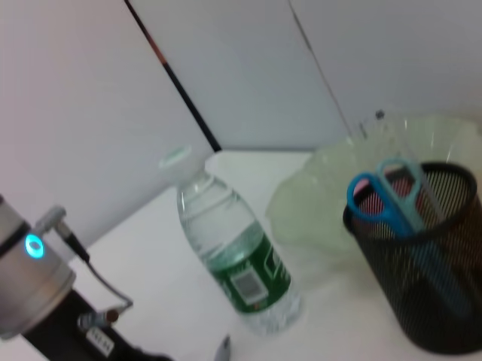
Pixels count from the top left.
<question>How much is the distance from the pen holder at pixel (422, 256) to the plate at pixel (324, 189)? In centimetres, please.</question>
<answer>26</answer>
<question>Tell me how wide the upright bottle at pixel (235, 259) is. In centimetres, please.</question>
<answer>6</answer>
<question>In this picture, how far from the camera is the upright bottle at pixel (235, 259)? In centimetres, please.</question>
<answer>36</answer>
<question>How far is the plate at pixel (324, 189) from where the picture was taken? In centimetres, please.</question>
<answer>52</answer>
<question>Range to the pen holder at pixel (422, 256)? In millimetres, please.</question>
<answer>268</answer>
